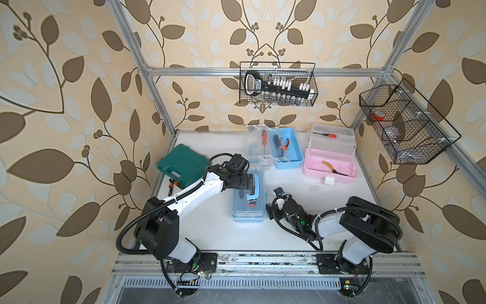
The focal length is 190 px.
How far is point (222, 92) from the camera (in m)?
1.031
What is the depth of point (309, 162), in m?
1.077
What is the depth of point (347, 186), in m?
0.981
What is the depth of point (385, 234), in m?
0.446
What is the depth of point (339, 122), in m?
1.192
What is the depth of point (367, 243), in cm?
47.6
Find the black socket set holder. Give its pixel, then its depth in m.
(254, 86), 0.880 m
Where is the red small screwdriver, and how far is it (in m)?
(333, 136), 1.042 m
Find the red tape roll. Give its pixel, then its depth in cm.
(379, 115), 82.0 cm
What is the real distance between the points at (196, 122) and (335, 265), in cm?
104.4
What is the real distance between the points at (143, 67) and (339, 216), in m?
1.042
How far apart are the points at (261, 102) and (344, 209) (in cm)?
76.9
